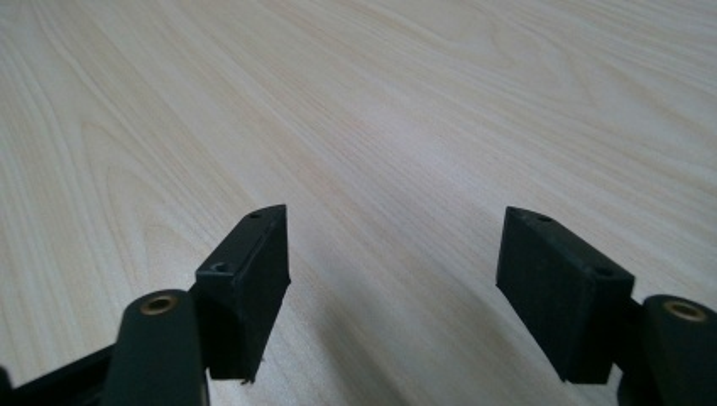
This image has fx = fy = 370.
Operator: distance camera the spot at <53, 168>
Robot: Approximately 0.169m
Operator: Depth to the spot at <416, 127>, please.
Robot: Approximately 0.153m
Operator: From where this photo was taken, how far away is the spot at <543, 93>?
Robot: Approximately 0.154m
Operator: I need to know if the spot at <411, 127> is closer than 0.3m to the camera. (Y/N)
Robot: Y
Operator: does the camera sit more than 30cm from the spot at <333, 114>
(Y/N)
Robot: N
